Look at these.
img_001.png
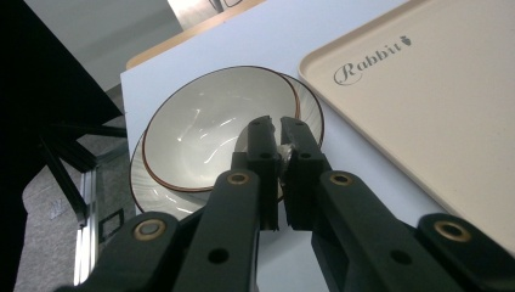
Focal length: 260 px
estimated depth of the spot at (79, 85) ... 120.2 centimetres.
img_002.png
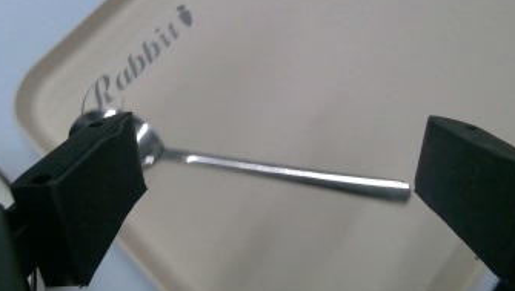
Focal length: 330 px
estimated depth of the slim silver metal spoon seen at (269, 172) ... 18.0 centimetres.
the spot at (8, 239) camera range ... 5.9 centimetres.
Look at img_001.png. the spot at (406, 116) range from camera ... 23.0 centimetres.
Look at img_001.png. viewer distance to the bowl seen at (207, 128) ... 23.4 centimetres.
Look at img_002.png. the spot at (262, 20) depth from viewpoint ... 21.4 centimetres.
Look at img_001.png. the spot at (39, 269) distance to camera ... 110.1 centimetres.
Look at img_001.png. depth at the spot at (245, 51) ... 38.2 centimetres.
